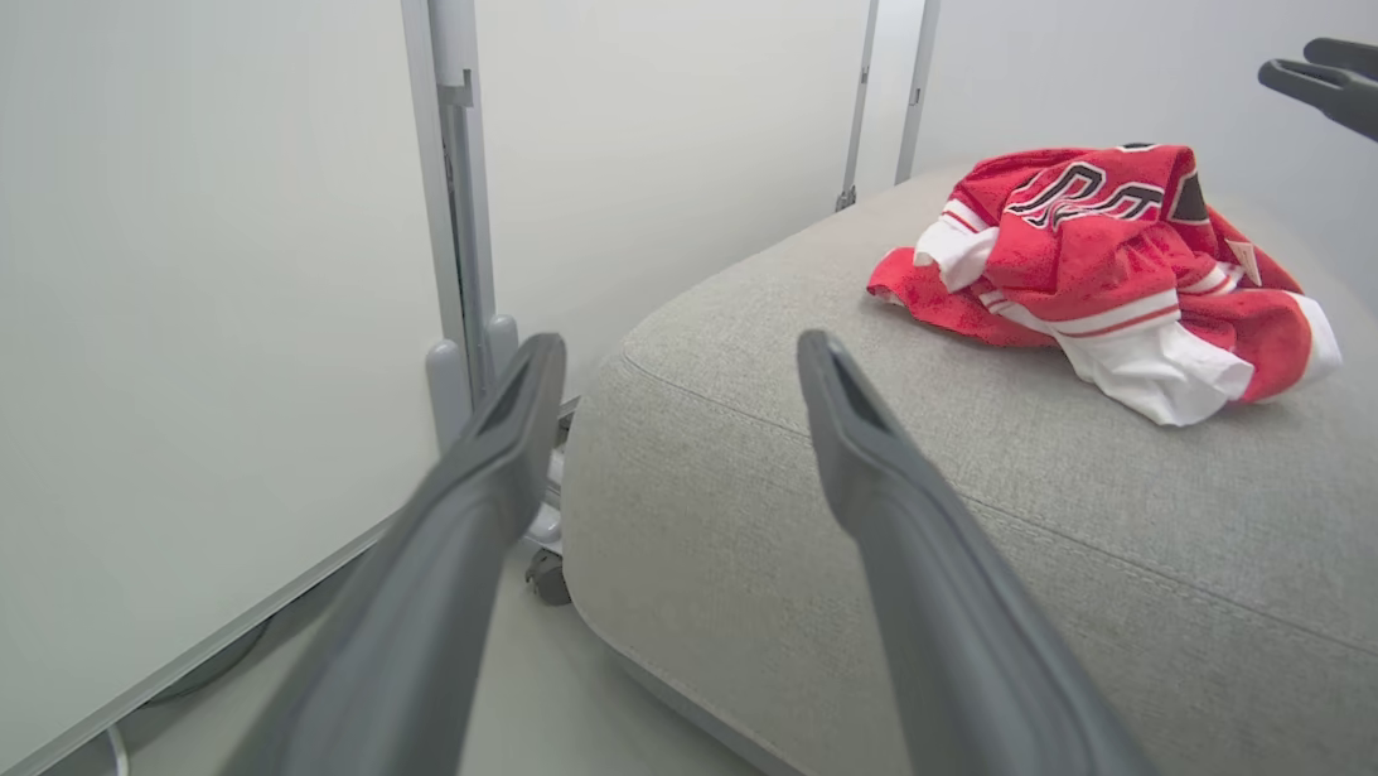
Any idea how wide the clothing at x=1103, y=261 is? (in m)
0.138 metres.
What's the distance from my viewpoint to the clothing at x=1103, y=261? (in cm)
31.9 centimetres.
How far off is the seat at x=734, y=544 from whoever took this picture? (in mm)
359 millimetres.
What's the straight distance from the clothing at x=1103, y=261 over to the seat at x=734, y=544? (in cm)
25.4 centimetres.
